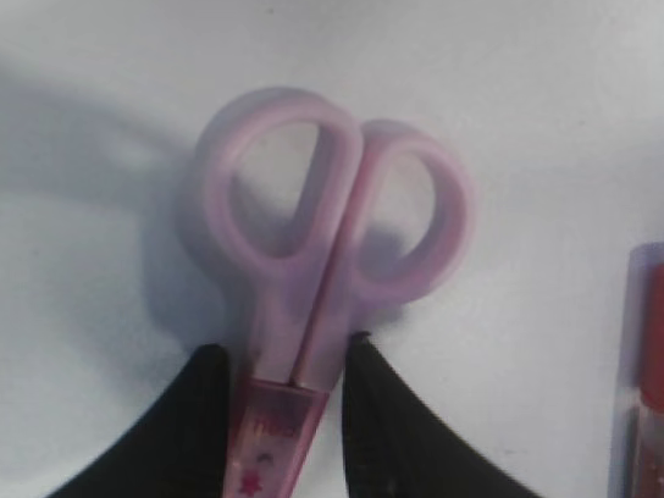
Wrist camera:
Which direction and how far sideways to align the fingertips with the pink scissors seen at (315,293), in m? Leave out the unit. Positive means right.
0.006
In this picture, how far from the camera is the pink scissors seen at (315,293), in m? Leave out the unit.
0.118
Does pointing the jaws straight at the pink scissors seen at (315,293) require an upward or a downward shift in the gripper camera image?
up
